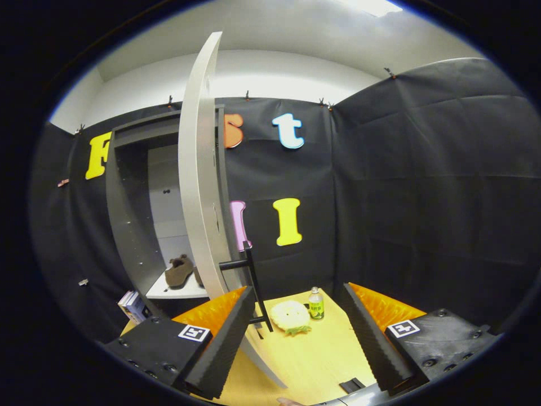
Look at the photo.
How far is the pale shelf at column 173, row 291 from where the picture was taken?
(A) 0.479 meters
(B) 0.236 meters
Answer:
A
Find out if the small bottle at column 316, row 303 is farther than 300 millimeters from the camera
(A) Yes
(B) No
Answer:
A
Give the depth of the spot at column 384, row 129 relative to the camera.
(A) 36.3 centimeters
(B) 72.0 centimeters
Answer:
B
